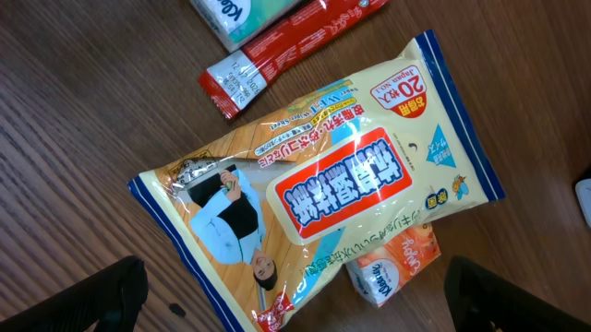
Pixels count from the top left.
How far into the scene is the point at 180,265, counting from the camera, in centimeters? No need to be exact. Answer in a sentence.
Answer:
In camera coordinates, the point at 180,265 has a depth of 20 centimeters.
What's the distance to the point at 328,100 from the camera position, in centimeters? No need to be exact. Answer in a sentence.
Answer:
The point at 328,100 appears at a camera distance of 20 centimeters.
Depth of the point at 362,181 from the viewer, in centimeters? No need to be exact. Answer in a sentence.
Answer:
The point at 362,181 is at a depth of 19 centimeters.
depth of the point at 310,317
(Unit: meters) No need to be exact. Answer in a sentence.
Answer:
In camera coordinates, the point at 310,317 has a depth of 0.24 meters.
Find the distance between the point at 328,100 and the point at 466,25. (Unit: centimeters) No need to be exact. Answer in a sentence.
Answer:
The Euclidean distance from the point at 328,100 to the point at 466,25 measures 16 centimeters.
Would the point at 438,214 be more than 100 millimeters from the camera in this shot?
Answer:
Yes.
